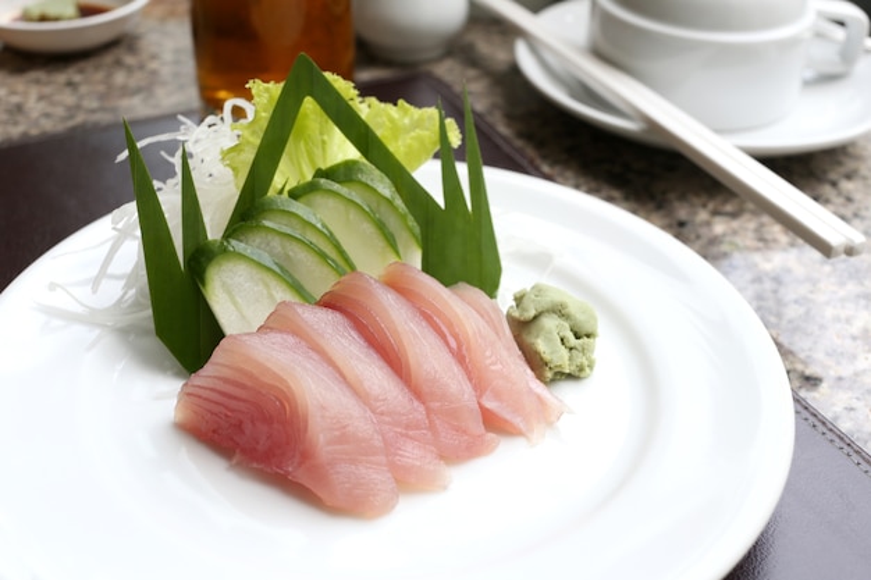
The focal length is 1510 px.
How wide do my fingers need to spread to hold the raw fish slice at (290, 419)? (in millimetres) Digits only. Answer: 36
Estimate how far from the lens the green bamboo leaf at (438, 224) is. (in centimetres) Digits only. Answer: 50.8
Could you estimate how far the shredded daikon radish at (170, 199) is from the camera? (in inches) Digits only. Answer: 20.7
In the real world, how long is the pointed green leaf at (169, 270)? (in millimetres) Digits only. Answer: 82
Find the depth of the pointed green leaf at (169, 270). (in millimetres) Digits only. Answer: 484
